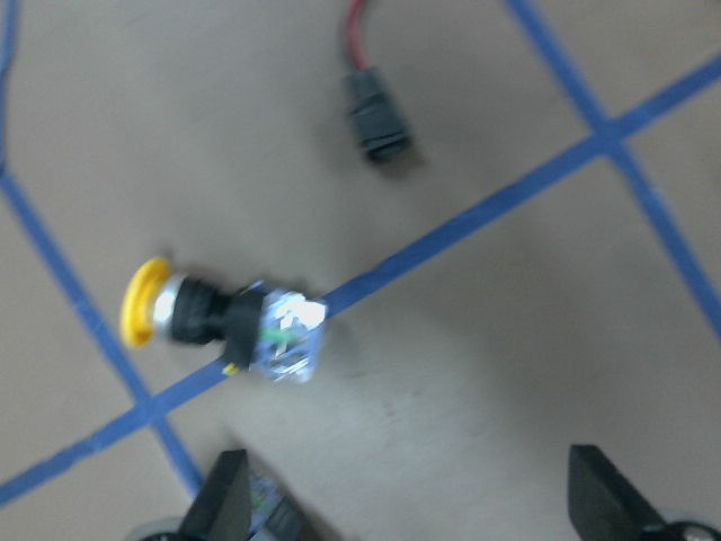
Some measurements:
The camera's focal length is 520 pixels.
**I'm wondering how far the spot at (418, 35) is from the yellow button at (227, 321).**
148 mm

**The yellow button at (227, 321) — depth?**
207 mm

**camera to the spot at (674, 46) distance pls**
227 mm

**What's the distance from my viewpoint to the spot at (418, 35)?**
230 mm

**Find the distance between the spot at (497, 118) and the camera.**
230 mm

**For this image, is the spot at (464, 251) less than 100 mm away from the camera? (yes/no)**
No

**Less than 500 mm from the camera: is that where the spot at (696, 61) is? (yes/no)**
Yes

